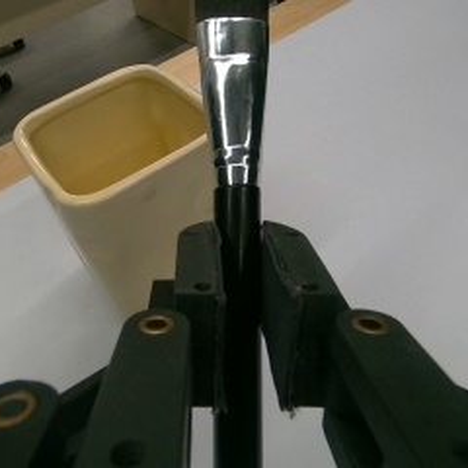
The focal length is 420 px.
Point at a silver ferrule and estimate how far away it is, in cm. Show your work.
Position in the image: (233, 39)
Opposite edges: (205, 102), (262, 102)
Apparent size = 262 − 205 = 57 px
Real size ≈ 1.2 cm
Depth = focal length × real size / apparent size = 420 × 1.2 / 57 = 8.8 cm
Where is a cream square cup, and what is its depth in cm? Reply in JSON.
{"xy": [110, 143], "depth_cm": 23.4}
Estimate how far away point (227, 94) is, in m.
0.093
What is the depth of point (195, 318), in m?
0.075
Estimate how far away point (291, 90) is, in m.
0.372
